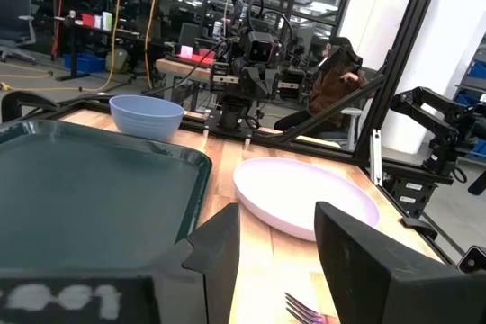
[request] Which half of the picture (right or left) would you mask so that the part of the tray at (x=85, y=194) stays visible?
a) left
b) right
[reply] b) right
[request] To tow the tray at (x=85, y=194) toward the nearer side edge of the picture, do you pull it right?
a) no
b) yes
[reply] a) no
